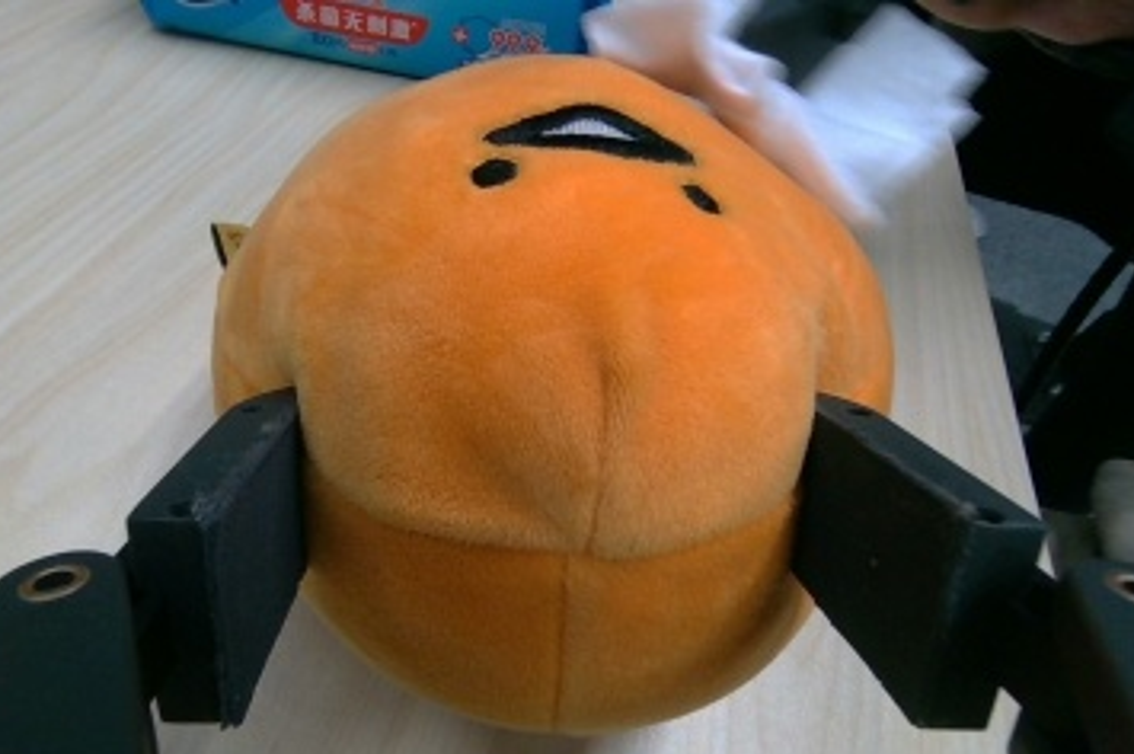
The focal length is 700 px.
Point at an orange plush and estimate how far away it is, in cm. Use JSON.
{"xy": [554, 301], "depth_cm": 7.4}
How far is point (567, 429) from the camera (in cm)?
7.2
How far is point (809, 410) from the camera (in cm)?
8.4
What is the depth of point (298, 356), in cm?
8.4
